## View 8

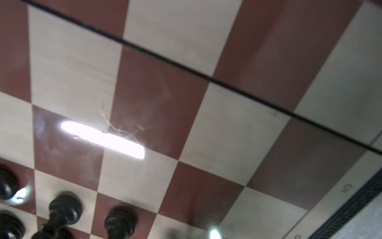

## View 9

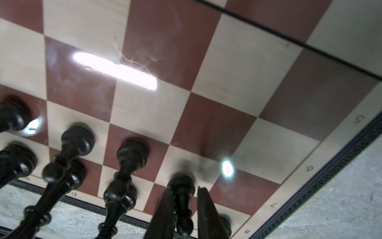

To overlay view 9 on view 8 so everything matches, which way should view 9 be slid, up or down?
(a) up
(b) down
b
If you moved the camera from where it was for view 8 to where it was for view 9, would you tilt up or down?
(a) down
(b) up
a
